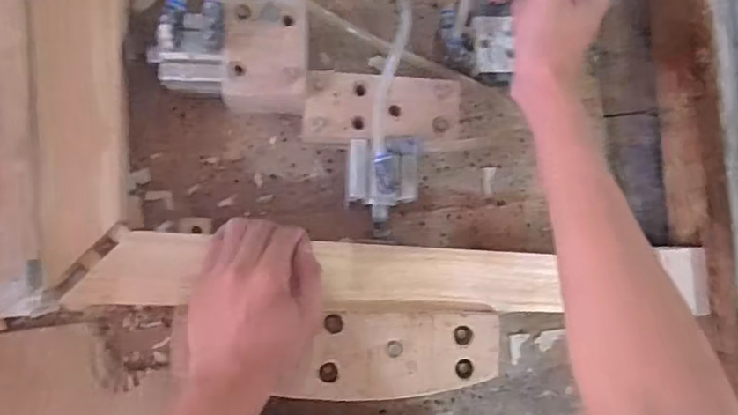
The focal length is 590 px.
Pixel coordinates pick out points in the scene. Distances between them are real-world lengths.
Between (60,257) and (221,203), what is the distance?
12.8cm

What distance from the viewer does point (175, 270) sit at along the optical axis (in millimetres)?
434

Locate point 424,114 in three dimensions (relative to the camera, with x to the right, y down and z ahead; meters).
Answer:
(0.044, -0.074, 0.467)

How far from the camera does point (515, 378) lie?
1.725ft

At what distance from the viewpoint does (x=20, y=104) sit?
42.6 centimetres

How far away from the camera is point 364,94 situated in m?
0.46

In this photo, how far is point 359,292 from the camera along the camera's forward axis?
0.46 meters

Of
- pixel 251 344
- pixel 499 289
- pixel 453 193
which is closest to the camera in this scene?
pixel 251 344

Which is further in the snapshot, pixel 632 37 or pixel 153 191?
pixel 632 37

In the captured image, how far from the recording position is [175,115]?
494mm

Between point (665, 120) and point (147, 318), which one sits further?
point (665, 120)

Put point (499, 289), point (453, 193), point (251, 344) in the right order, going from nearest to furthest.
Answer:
point (251, 344) < point (499, 289) < point (453, 193)

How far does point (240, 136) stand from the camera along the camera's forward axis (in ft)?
1.67

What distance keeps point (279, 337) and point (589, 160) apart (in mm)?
242

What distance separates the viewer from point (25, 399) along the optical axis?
0.46 meters

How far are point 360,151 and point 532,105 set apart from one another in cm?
13.3

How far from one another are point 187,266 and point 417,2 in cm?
30.8

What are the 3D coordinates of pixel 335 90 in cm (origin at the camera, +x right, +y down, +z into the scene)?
(-2.6, -9.2, 45.9)

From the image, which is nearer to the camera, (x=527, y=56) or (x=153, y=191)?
(x=527, y=56)

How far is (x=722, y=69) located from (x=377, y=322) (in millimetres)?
352

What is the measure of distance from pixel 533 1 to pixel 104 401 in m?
0.45

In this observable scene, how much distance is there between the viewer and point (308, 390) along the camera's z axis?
43.7 cm

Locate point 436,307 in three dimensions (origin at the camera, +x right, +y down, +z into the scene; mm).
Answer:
(54, 80, 470)
